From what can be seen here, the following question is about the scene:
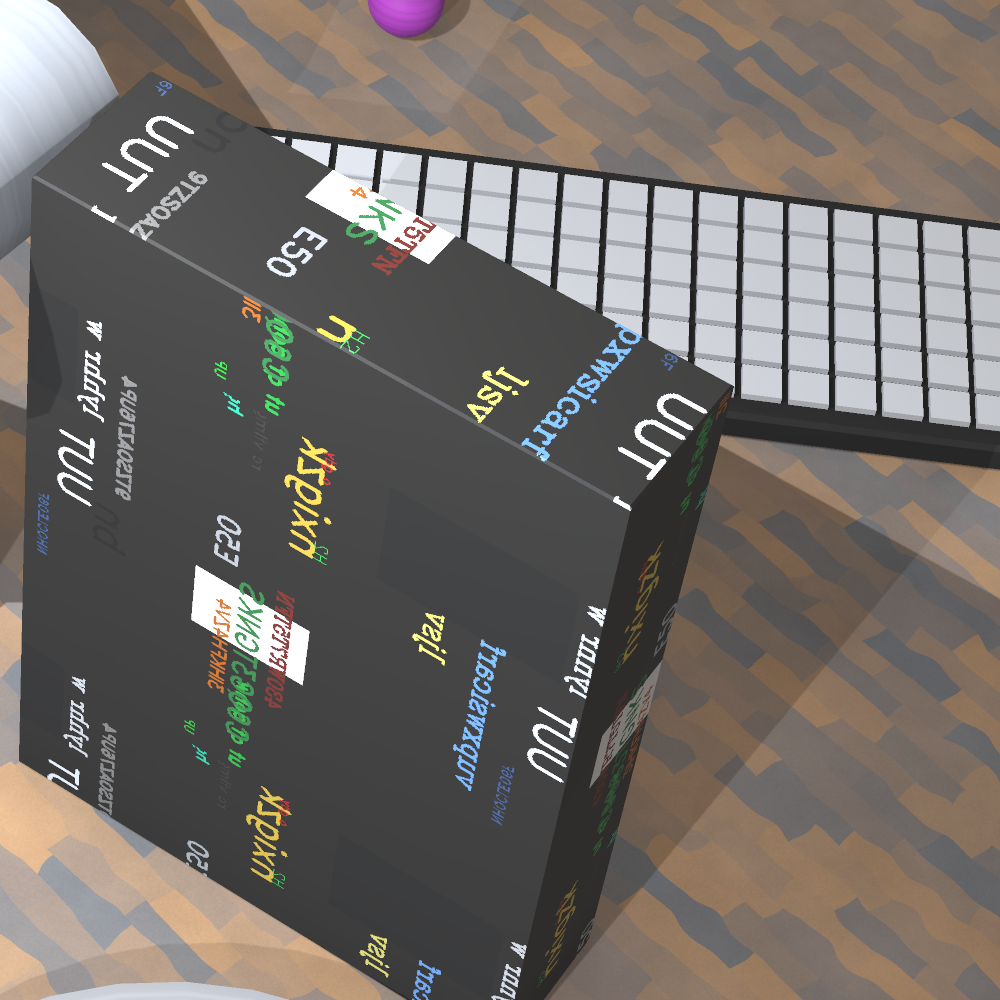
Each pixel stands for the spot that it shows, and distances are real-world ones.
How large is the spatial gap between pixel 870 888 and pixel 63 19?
43.6cm

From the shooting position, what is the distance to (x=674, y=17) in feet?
4.891

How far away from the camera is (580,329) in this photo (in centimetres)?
95.6

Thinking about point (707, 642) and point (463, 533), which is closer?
point (463, 533)

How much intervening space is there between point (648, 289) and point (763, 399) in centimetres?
7.2

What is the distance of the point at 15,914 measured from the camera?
115.0 centimetres

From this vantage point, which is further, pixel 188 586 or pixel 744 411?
pixel 744 411

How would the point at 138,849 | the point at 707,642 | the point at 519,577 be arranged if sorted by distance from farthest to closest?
the point at 707,642, the point at 138,849, the point at 519,577

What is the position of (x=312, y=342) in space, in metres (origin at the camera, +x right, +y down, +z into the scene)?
(-0.053, -0.045, 0.946)

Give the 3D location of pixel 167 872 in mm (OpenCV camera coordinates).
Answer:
(-116, 130, 1168)

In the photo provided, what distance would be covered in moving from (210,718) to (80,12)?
17.85 inches

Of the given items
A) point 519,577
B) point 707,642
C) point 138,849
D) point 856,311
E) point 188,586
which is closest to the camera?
point 519,577

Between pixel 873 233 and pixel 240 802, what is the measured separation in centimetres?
42.3

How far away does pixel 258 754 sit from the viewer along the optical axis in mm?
1099

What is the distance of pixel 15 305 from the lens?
1331 mm

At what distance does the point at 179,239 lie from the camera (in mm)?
960

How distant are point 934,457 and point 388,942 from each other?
33.7 centimetres

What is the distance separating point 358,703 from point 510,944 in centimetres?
10.2

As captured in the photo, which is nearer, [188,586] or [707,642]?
[188,586]

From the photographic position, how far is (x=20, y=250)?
53.18 inches

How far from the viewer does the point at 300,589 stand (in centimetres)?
102.6

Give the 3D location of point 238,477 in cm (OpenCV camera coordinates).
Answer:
(-7.9, -0.7, 100.7)

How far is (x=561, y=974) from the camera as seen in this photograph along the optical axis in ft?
3.799
